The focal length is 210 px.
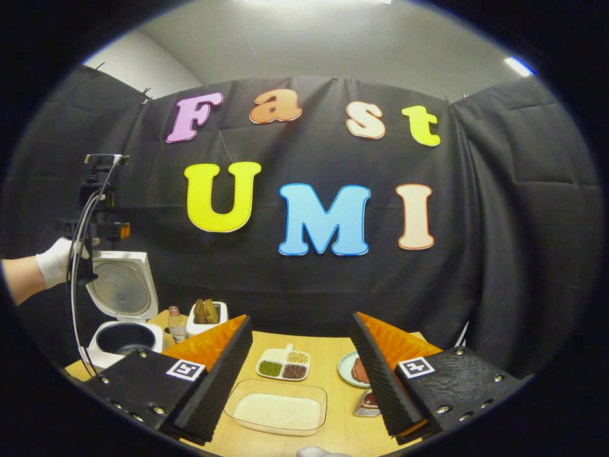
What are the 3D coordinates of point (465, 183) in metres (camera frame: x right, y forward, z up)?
(0.795, 0.751, 0.257)

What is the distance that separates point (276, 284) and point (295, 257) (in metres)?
0.140

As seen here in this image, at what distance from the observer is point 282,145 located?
2.464 ft

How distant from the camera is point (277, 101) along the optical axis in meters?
0.745

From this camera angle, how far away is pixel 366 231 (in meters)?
0.768

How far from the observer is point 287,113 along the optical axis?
748 millimetres

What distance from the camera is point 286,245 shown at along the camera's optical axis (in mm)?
760

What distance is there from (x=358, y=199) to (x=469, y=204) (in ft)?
1.893

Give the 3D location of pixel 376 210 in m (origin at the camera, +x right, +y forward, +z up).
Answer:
(0.283, 0.769, 0.081)

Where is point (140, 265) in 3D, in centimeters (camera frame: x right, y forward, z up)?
(-40.0, 37.4, -10.1)

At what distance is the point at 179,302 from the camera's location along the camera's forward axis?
0.747m

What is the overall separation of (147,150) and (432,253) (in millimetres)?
1420

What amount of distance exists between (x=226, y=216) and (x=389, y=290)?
729 millimetres

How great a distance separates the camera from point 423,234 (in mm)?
754

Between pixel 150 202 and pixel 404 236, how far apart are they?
43.34 inches

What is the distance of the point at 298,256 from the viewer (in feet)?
2.506

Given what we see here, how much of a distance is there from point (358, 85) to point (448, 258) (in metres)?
1.051

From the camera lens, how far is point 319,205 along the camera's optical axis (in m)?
0.763
